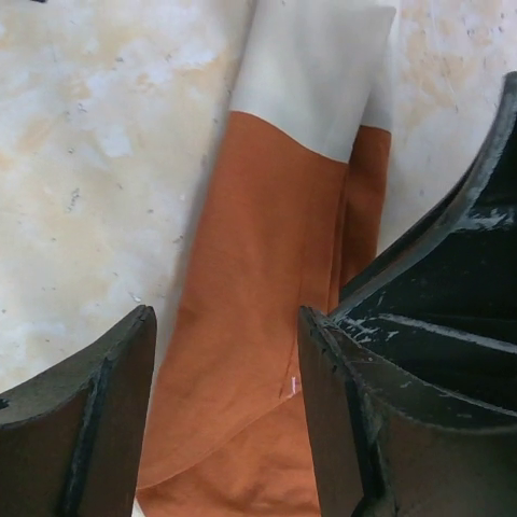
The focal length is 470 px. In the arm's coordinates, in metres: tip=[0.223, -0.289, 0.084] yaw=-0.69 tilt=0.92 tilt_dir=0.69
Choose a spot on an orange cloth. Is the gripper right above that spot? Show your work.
Orange cloth: pixel (289, 225)
Where the gripper would land: (194, 306)
Offset right in the image ~ 0.043 m
Offset up in the image ~ 0.037 m
Image right, in the arm's axes = (cos(yaw), sin(yaw)) = (cos(-0.69), sin(-0.69)) = (0.771, -0.637)
Image up, in the arm's axes = (-sin(yaw), cos(yaw)) = (0.637, 0.771)
Move = offset right * image right + offset up * image up = 0.043 * (0.771, -0.637) + 0.037 * (0.637, 0.771) = (0.057, 0.001) m
Goal = tip + move = (0.223, -0.289) + (0.057, 0.001) = (0.280, -0.288) m
Distance to move = sqrt(0.057**2 + 0.001**2) = 0.057 m
Lined up (within 0.02 m)? 0.057 >= 0.02, so no
